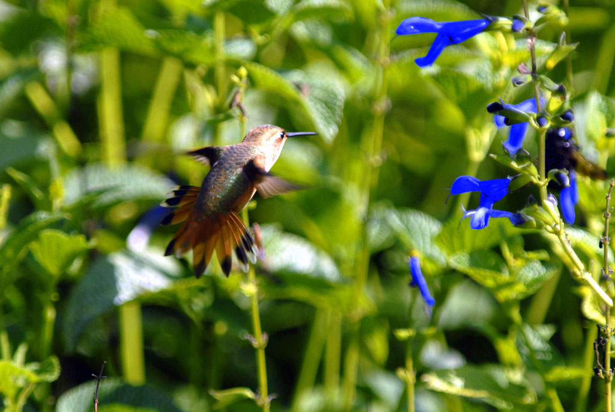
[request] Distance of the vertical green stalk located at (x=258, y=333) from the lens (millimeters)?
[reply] 416mm
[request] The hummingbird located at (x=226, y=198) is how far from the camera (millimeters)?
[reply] 404mm
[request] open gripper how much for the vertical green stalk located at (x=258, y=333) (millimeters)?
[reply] 3mm
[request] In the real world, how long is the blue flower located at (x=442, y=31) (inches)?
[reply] 1.4in
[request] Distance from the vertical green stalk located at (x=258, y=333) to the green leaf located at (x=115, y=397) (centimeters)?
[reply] 8.6cm
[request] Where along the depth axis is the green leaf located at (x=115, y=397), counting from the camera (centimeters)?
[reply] 45.1cm
